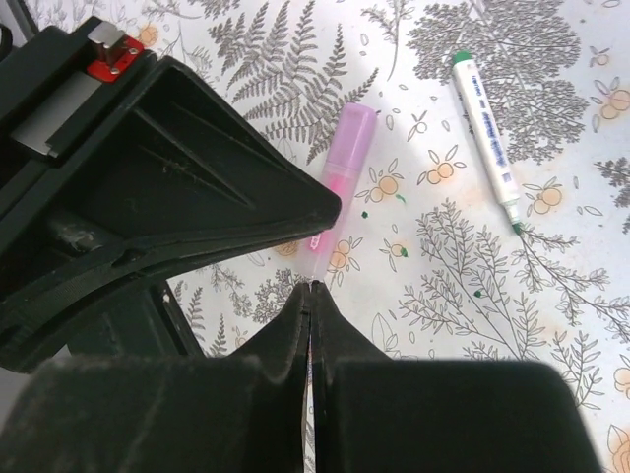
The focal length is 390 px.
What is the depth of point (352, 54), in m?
0.261
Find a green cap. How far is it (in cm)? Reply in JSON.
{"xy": [460, 56], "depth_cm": 23.5}
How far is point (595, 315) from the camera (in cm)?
21.3
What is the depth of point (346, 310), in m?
0.268
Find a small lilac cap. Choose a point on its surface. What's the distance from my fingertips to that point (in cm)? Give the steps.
Where the fingertips would meet: at (311, 290), depth ~ 14.9 cm
Small lilac cap: at (357, 120), depth ~ 24.3 cm
Ahead = object depth - fingertip depth = 24.3 - 14.9 = 9.4 cm
Right of the fingertips ~ 2.8 cm
Down from the fingertips ~ -9.4 cm
Straight-line distance = sqrt(ahead**2 + right**2 + down**2) = sqrt(9.4**2 + 2.8**2 + (-9.4)**2) = 13.6 cm
